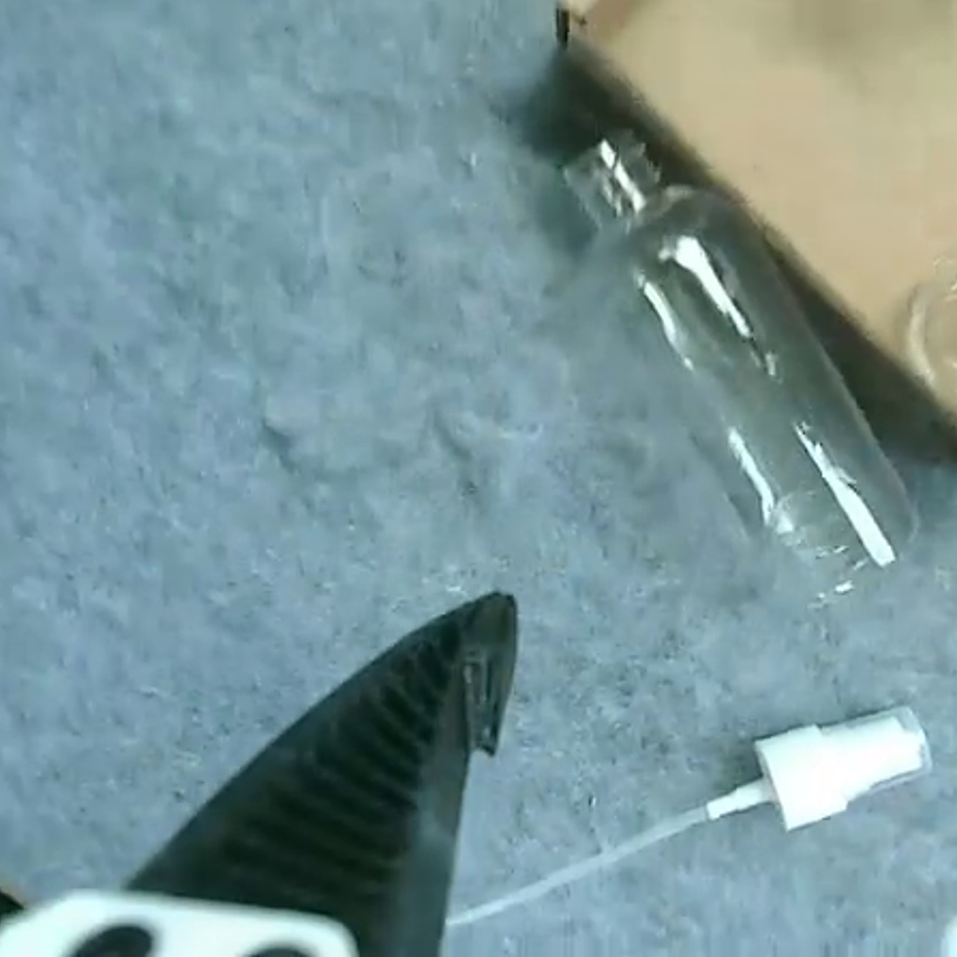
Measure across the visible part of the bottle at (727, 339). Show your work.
Actual size ≈ 12.4 cm
Endpoints: (603, 142), (869, 566)
Size in pixels = √((869 - 603)² + (566 - 142)²) = 501 px
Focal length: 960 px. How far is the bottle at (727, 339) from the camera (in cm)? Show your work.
Distance = focal length · actual size / size in pixels = 960 · 12.4 / 501 = 23.8 cm
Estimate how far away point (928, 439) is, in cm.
24.0
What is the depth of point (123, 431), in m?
0.233
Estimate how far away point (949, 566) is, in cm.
24.6
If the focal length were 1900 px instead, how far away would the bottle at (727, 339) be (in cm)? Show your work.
Distance = focal length · actual size / size in pixels = 1900 · 12.4 / 501 = 47.0 cm
